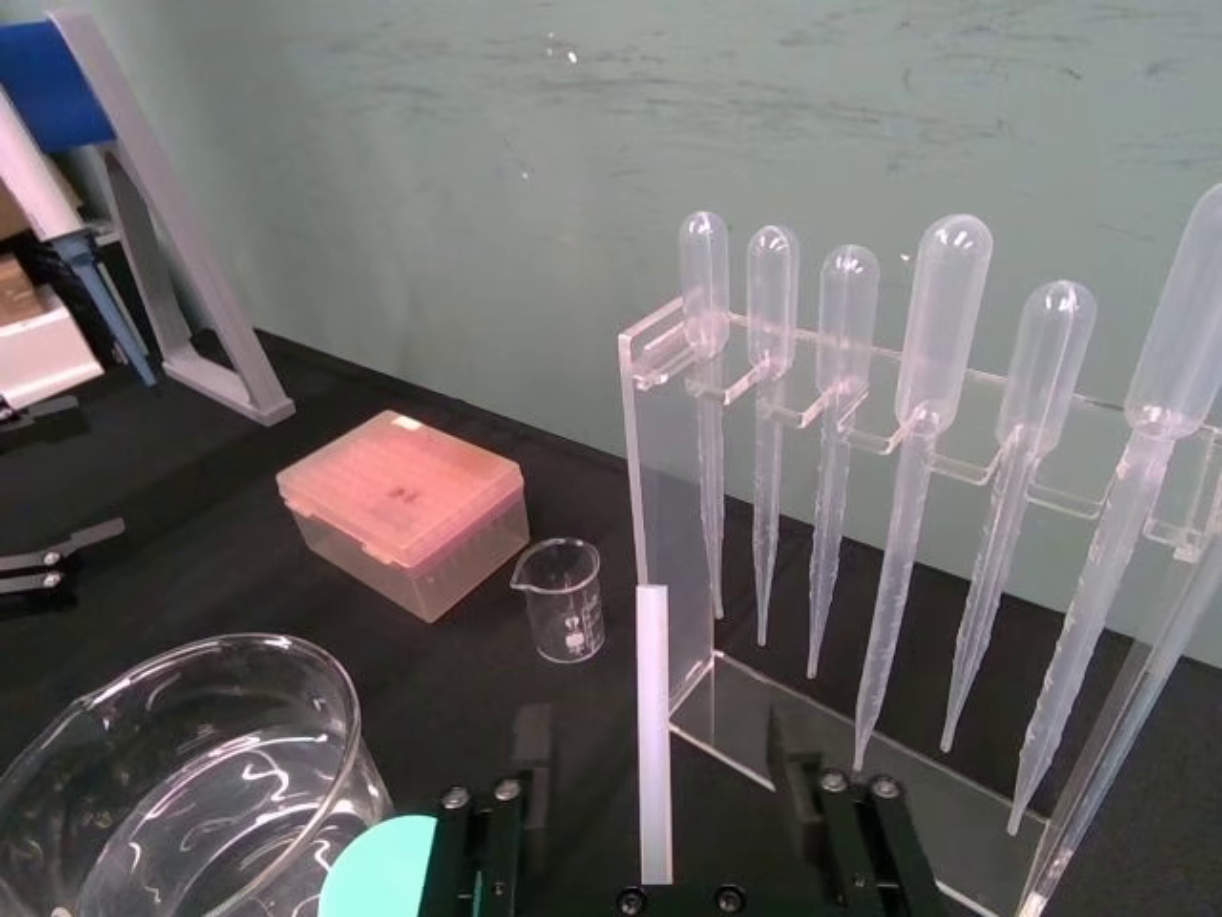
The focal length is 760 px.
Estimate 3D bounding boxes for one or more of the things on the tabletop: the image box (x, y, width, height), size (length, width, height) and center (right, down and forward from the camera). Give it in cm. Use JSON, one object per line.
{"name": "small glass beaker", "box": [510, 539, 95, 124], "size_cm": [4.1, 3.9, 4.8], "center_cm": [-2.4, 6.9, 36.0]}

